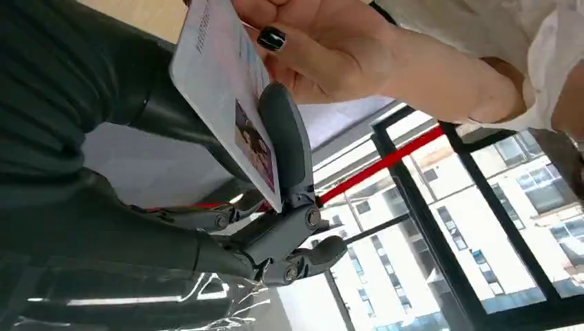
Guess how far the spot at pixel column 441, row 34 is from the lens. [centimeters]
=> Roughly 69.6 centimeters
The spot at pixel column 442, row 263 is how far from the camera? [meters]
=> Roughly 2.746 meters
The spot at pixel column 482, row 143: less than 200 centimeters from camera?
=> Yes
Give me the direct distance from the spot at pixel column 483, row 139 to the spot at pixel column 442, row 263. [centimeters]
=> Roughly 216.8 centimeters
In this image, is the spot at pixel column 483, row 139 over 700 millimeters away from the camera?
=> Yes
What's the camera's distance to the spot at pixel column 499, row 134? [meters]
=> Roughly 0.964 meters
